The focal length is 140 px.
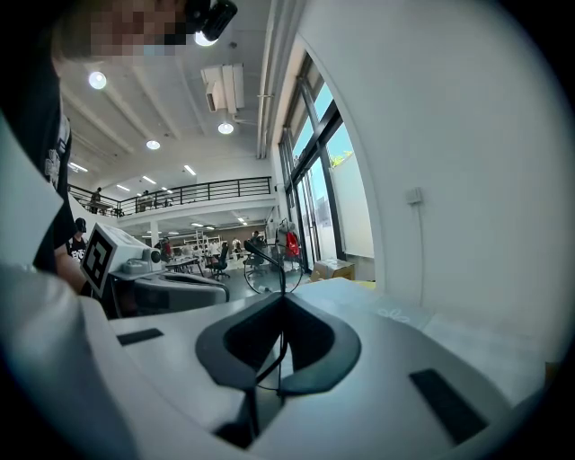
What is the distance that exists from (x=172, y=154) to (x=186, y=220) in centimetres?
306.4

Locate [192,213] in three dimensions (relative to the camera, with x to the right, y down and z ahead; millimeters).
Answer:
(-3799, -558, 4799)

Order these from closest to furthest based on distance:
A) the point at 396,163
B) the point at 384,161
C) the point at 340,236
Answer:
the point at 396,163
the point at 384,161
the point at 340,236

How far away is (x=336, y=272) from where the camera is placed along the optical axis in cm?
137.5

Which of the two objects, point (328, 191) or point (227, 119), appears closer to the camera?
point (328, 191)

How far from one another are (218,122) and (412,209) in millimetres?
6077

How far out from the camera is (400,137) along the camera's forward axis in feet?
1.985

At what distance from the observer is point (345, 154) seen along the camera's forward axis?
167.0 centimetres

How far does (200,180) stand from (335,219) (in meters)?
5.572

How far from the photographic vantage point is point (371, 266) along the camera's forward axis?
1586 millimetres

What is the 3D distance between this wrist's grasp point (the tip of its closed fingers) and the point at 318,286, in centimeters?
90.5

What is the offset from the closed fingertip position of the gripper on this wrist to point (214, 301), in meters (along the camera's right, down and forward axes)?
(-0.073, 0.029, 0.021)

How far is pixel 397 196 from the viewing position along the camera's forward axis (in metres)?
0.724

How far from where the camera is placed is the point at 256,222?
590.3 cm

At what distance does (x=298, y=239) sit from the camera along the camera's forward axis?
12.302 feet

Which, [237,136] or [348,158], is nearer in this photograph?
[348,158]

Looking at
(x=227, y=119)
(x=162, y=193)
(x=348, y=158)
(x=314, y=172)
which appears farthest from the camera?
(x=162, y=193)

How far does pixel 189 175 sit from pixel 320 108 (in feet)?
18.182

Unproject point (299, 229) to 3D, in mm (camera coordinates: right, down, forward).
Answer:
(356, 66, 3754)

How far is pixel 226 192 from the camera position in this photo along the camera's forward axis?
17.113ft

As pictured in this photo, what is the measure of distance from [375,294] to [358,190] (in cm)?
132.5

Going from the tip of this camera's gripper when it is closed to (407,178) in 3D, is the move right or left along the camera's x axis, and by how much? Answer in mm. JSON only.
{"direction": "right", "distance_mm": 738}

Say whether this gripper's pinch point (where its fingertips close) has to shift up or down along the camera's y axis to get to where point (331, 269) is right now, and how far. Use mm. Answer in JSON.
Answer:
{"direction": "down", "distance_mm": 425}

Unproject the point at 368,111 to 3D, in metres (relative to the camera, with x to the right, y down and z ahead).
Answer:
(0.635, -0.896, 0.761)

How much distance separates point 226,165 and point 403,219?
615.1cm

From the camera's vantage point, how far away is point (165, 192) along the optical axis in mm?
4537

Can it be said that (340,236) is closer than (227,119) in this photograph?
Yes
